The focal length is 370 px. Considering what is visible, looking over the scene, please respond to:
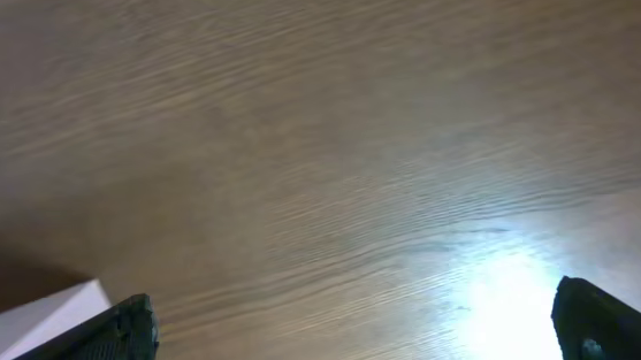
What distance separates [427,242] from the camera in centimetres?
30.4

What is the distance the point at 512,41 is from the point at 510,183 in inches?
4.34

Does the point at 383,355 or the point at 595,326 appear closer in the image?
the point at 595,326

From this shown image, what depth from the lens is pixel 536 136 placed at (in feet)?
0.953

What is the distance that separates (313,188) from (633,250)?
0.284 metres

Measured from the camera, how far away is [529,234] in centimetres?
30.6

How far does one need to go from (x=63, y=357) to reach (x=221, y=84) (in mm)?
233

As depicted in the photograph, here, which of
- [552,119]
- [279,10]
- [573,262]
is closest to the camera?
[279,10]

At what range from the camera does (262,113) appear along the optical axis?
0.280 meters

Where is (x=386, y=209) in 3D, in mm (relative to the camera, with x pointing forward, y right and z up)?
(298, 53, -24)

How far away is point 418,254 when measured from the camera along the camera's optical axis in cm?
30.6

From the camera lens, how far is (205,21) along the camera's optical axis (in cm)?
26.7

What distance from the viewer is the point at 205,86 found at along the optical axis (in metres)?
0.275

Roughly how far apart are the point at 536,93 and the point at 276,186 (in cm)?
21.6

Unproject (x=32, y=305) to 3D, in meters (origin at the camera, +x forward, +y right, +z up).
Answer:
(0.294, -0.221, -0.096)

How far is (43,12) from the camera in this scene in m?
0.262

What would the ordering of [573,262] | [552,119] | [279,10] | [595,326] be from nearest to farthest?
[595,326], [279,10], [552,119], [573,262]

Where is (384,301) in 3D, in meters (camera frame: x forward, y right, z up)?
(0.313, 0.055, -0.103)

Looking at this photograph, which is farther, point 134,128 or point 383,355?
point 383,355

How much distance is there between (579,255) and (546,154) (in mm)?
97

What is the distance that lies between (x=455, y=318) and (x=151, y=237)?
0.260 metres

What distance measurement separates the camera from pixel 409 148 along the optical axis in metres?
0.289

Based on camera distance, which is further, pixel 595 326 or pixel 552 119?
pixel 552 119
